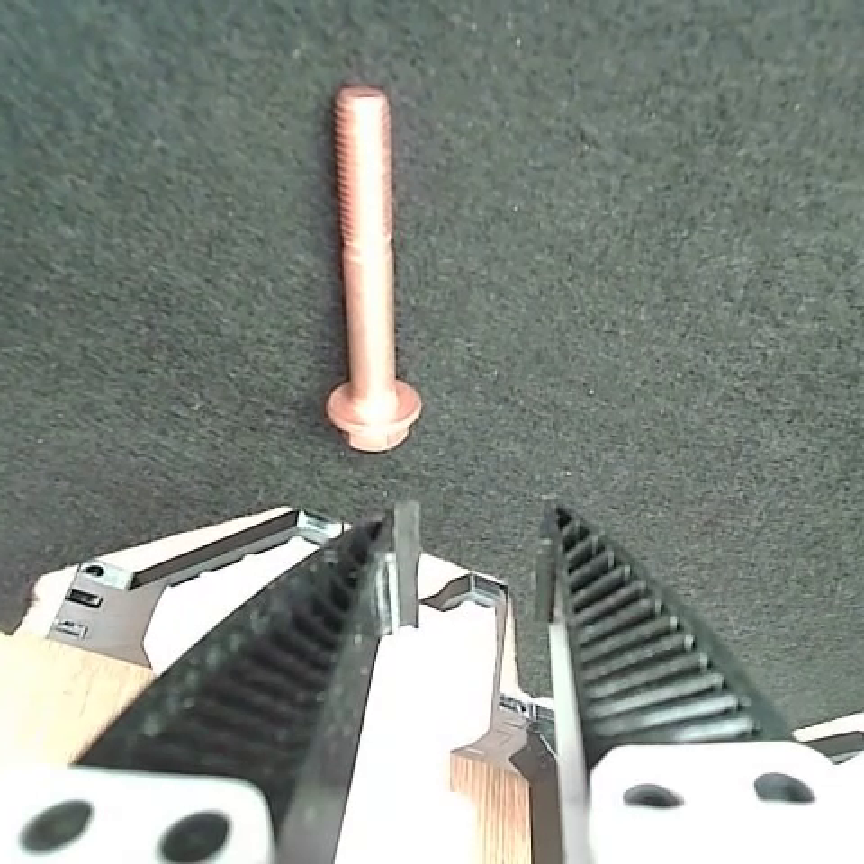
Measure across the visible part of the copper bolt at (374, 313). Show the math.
Actual size: about 7.5 cm
Edge pixels: (374, 89), (374, 452)
Size in pixels = 452 - 89 = 363 px
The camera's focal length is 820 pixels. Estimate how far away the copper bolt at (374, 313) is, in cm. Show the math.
Depth = focal length * actual size / size in pixels = 820 * 7.5 / 363 = 16.9 cm
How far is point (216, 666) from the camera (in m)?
0.094
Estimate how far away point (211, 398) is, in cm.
19.1
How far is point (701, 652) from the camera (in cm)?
9.7
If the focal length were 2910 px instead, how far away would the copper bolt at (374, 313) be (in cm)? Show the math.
Depth = focal length * actual size / size in pixels = 2910 * 7.5 / 363 = 60.1 cm
